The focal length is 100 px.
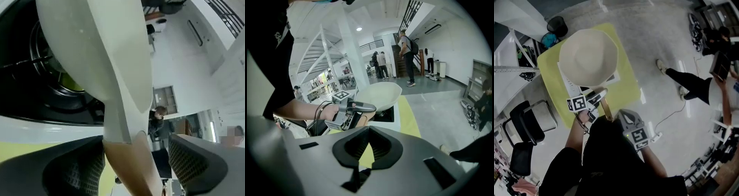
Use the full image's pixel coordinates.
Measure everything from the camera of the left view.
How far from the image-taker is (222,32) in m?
1.504

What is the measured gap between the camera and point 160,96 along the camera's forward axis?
3.025m

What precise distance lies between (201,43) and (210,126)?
3053 mm

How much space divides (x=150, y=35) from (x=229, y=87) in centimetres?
309.4

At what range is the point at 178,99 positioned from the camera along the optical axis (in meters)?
2.892

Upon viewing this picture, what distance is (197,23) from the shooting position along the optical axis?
2443 mm

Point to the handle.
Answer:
(133,183)

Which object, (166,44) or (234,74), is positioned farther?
(166,44)

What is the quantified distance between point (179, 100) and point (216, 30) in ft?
7.266

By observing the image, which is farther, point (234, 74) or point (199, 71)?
point (199, 71)

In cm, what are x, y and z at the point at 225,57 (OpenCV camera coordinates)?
(233.7, -87.4, 158.1)

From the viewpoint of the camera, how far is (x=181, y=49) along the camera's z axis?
2.995 m

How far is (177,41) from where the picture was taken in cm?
306.7

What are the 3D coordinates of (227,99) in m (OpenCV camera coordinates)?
(3.007, 0.145, 2.150)

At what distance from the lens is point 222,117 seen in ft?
8.376

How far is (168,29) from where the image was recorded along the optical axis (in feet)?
10.549

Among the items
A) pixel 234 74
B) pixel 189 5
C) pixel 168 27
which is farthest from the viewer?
pixel 168 27

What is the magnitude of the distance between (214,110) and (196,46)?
2.506 meters
